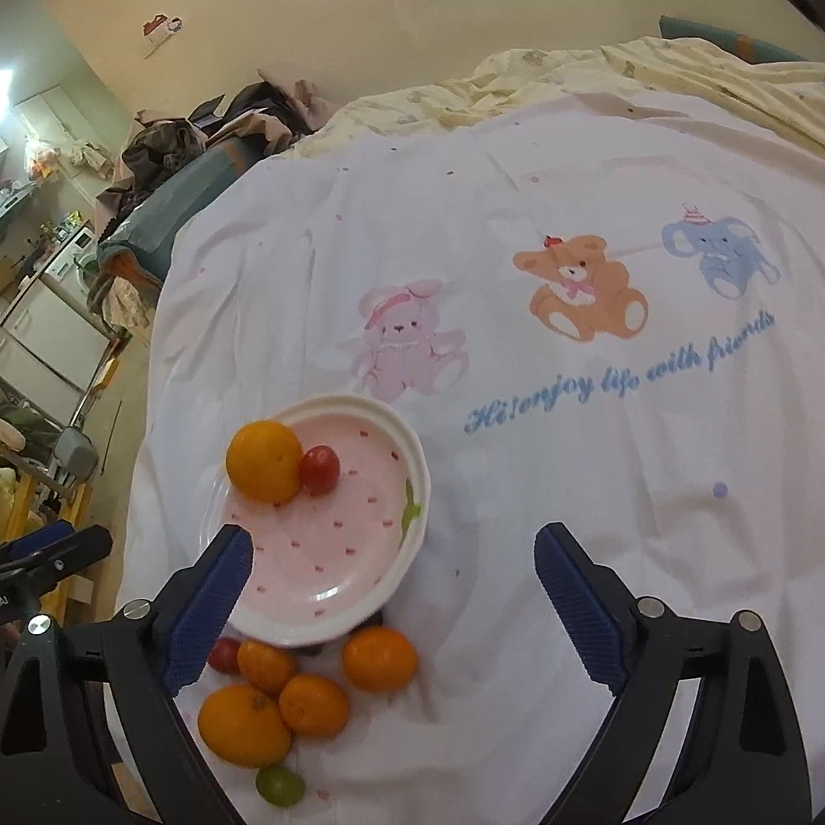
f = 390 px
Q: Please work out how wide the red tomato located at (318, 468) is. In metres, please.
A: Best guess: 0.032 metres.
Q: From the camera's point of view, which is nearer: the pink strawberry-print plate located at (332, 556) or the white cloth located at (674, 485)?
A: I'd say the white cloth.
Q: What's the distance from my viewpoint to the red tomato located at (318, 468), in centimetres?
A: 28.6 centimetres, roughly.
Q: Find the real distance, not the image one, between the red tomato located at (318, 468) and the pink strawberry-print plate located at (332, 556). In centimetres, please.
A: About 6.6 centimetres apart.
